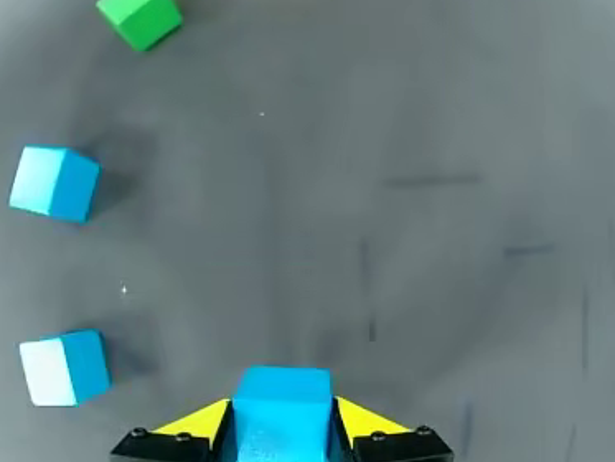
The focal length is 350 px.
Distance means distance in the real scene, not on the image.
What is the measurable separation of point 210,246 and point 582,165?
0.655 feet

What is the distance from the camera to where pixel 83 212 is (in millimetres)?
141

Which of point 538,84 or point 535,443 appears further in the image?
point 538,84

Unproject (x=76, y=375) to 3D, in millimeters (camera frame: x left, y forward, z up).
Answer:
(97, 113, -57)

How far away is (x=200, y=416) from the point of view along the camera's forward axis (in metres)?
0.082

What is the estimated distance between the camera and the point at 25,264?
143 mm

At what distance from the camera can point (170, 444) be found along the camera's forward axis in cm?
6.5

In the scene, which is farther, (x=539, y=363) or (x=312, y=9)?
(x=312, y=9)

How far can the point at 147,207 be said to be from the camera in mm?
146

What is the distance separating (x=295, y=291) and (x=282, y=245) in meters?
0.020

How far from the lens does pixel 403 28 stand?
155 mm

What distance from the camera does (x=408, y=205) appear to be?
14.5 centimetres

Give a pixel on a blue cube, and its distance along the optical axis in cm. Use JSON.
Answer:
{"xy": [281, 398], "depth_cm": 8.9}

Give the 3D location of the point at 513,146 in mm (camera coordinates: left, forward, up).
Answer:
(-102, 148, 45)

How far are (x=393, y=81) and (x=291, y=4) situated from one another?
6.9cm

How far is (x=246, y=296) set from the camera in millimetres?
141

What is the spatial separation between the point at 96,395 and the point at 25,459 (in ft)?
0.359
